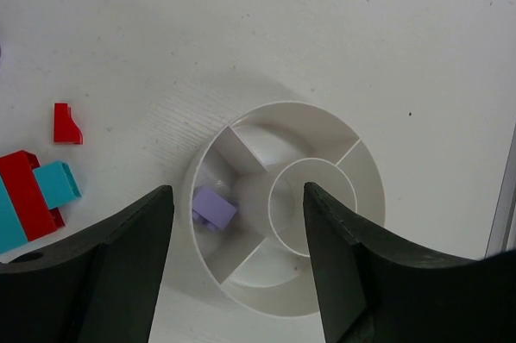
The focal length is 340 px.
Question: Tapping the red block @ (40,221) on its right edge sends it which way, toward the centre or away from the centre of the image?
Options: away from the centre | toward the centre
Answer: away from the centre

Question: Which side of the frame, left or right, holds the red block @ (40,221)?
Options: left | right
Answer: left

